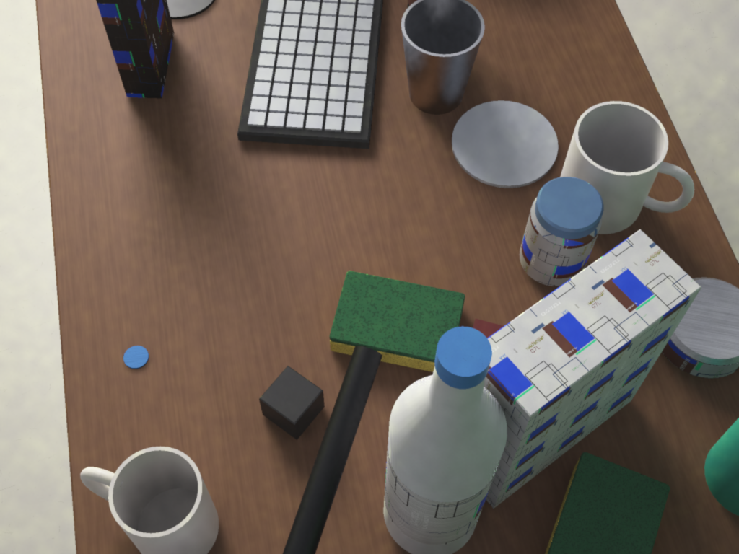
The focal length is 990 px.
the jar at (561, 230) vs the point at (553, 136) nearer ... the jar at (561, 230)
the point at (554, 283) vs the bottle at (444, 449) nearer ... the bottle at (444, 449)
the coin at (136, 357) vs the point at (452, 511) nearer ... the point at (452, 511)
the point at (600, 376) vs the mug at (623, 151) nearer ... the point at (600, 376)
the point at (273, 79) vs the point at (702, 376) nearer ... the point at (702, 376)
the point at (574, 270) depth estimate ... 0.873 meters
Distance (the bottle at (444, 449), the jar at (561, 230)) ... 0.287 meters
